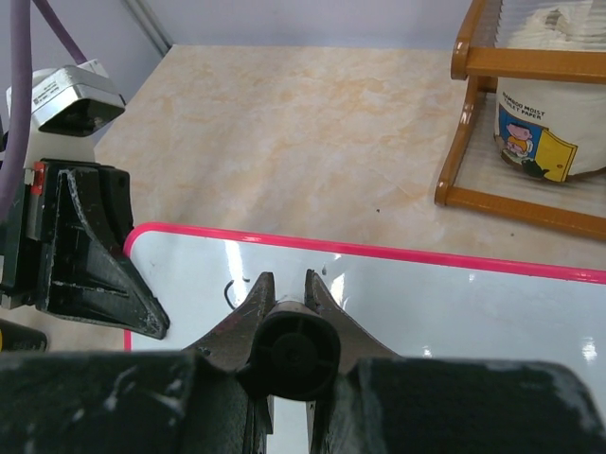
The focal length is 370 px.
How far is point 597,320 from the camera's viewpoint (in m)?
0.17

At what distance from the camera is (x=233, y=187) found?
1.704 feet

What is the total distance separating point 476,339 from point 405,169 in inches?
11.59

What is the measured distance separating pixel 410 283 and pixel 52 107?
0.775 feet

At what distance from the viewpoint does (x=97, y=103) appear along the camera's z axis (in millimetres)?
231

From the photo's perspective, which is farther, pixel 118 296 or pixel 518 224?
pixel 518 224

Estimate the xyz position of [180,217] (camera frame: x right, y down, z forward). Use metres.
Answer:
(-0.173, -0.018, 0.522)

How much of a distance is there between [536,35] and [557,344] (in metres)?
0.25

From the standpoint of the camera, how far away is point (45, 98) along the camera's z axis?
0.22m

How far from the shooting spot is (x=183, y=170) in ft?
1.86

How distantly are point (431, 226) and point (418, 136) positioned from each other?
132 mm

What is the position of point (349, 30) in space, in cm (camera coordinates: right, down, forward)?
(7.5, -31.8, 58.7)

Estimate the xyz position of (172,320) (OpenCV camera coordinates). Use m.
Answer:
(-0.087, 0.060, 0.247)

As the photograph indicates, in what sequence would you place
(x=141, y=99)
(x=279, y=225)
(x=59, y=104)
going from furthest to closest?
1. (x=141, y=99)
2. (x=279, y=225)
3. (x=59, y=104)

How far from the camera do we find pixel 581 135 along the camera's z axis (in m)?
0.31

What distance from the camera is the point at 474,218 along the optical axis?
0.40 metres

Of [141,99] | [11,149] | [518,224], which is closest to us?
[11,149]

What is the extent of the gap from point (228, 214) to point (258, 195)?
1.84 inches

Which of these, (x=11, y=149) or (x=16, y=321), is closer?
(x=11, y=149)

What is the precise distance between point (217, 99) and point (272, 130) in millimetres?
145

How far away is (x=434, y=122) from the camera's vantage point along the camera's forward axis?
0.47 meters

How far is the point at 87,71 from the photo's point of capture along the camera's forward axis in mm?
231
